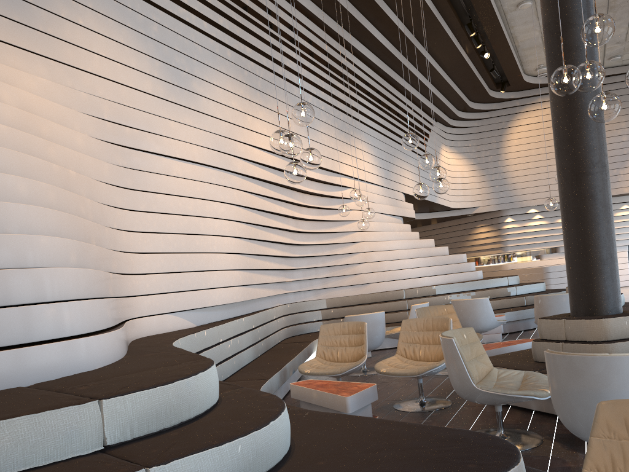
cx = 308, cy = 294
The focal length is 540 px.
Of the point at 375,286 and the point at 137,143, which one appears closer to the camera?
the point at 137,143

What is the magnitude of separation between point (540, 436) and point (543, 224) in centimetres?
1404

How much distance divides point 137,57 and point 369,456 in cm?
424

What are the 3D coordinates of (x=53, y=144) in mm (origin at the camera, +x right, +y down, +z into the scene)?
(-1706, -1006, 3623)

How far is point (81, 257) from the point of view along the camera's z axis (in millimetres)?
3249

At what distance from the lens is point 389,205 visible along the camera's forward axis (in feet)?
34.9

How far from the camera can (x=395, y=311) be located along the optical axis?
9.24 metres

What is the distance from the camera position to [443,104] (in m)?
14.1

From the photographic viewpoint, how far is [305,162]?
4.06 m

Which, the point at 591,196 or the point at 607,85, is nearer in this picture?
the point at 591,196

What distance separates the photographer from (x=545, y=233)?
16412mm

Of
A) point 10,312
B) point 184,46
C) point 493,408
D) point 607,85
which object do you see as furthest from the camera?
point 607,85

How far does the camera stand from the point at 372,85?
34.4 feet

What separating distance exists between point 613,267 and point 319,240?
197 inches

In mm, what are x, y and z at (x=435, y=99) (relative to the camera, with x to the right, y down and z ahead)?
(3203, -4886, 13595)

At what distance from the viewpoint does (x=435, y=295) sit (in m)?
9.57

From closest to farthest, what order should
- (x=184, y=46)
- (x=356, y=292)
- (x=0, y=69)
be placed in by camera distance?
(x=0, y=69) → (x=184, y=46) → (x=356, y=292)

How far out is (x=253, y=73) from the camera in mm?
6528

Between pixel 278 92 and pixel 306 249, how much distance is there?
8.14 feet

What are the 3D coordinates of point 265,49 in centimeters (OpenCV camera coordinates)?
(-54, -308, 680)

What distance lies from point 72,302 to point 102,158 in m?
2.00

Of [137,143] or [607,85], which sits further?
[607,85]

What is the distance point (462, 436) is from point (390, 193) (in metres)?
9.09
